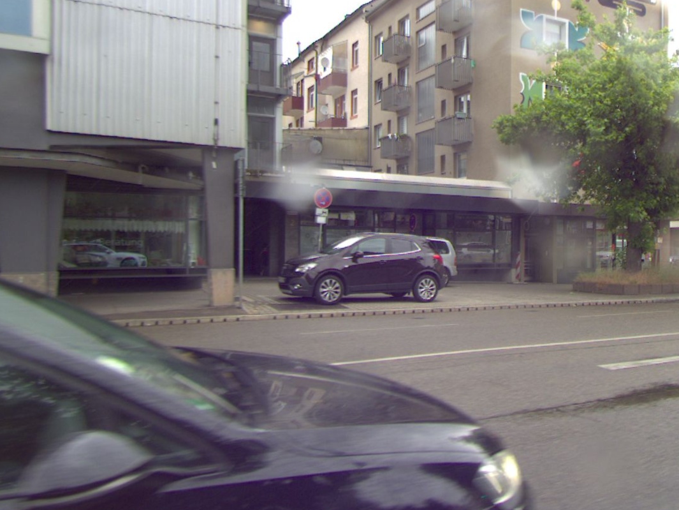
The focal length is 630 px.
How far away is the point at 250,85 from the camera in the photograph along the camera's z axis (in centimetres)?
2147

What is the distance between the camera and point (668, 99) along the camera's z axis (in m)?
16.3

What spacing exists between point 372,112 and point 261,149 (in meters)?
18.0

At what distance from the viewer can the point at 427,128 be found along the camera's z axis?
35.0 m

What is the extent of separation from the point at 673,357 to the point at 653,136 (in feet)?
41.9

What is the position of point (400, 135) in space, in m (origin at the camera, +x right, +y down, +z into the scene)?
(3.46, -6.50, 35.21)

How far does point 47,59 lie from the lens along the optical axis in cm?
1238

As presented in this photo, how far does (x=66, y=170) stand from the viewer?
13.5 meters

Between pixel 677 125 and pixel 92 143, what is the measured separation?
14.8 meters

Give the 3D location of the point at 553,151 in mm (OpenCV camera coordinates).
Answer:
(6558, -3061, 18522)

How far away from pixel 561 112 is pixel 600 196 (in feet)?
18.3

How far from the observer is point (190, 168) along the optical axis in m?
17.7

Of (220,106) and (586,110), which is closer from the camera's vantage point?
(220,106)

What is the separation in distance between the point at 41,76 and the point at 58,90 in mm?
338

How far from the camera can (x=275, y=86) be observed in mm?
21766

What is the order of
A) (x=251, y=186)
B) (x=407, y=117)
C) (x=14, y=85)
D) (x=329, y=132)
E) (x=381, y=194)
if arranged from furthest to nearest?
(x=329, y=132)
(x=407, y=117)
(x=381, y=194)
(x=251, y=186)
(x=14, y=85)

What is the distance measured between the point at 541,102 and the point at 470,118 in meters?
10.6

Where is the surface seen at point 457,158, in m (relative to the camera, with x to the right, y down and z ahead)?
(5.98, -4.68, 31.18)

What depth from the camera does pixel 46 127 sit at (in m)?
12.5

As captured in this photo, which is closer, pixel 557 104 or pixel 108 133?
pixel 108 133

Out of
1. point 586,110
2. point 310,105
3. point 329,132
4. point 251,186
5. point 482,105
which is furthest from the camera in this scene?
point 310,105

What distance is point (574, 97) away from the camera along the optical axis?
18.4m
